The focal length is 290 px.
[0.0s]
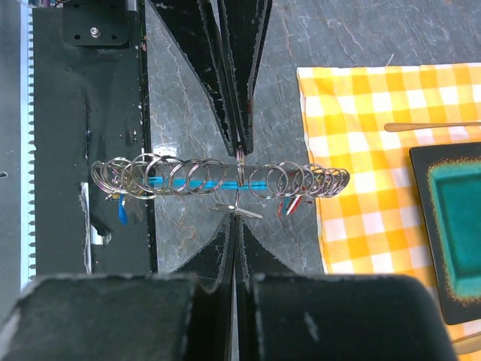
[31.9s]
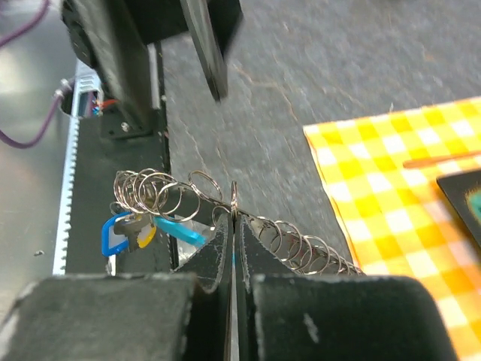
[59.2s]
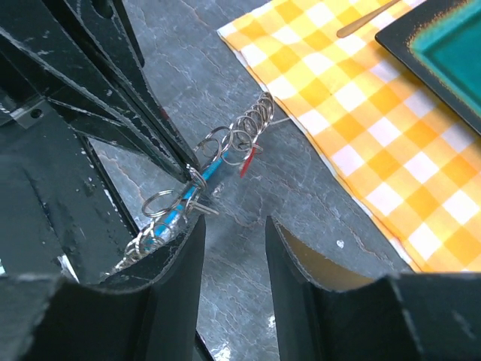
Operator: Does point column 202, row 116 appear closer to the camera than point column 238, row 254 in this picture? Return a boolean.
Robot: False
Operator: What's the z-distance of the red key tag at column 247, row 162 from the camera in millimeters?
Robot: 294mm.
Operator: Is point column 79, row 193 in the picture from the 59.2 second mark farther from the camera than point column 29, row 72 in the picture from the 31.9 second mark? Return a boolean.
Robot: False
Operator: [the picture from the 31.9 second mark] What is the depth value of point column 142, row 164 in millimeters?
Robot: 379mm.
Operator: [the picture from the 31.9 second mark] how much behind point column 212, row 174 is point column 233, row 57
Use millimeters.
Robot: 112mm.
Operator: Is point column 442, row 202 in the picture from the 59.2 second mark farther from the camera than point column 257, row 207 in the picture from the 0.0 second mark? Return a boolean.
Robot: False
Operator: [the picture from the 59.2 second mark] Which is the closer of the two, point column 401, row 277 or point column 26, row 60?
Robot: Point column 401, row 277.
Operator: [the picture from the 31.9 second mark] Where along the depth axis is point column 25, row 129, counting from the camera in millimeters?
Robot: 411mm.
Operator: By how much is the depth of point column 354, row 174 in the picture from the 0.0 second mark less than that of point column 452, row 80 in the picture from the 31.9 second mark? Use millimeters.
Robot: 93mm.
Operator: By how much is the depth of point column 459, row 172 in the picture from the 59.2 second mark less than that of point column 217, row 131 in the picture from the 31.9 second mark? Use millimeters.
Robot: 127mm.
